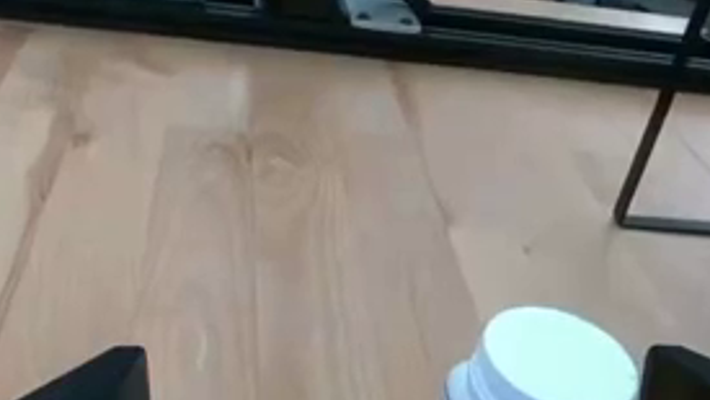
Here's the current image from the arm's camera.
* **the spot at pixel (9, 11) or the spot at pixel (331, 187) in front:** spot at pixel (331, 187)
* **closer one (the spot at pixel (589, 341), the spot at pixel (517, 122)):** spot at pixel (589, 341)
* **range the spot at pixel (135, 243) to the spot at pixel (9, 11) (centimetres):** 26.1
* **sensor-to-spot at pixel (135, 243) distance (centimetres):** 35.1
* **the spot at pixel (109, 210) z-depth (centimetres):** 37.0
